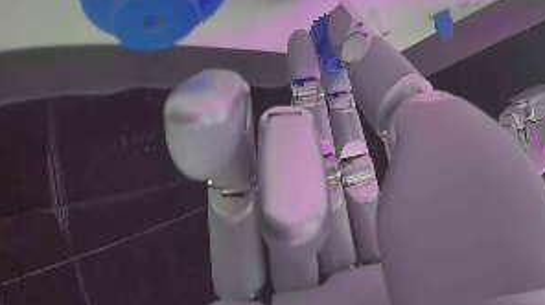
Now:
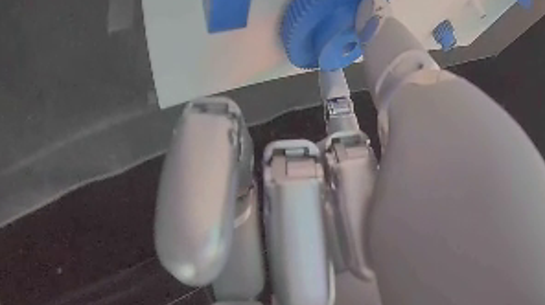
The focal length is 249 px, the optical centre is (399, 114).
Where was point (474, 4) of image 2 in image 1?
[379, 18]
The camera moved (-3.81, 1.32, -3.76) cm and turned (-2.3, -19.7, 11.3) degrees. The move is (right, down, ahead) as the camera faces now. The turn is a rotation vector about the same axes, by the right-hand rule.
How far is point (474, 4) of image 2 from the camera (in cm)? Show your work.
Match in image 1: (379, 18)
Lens distortion: too large to triangulate
Estimated depth ≈ 25.1 cm
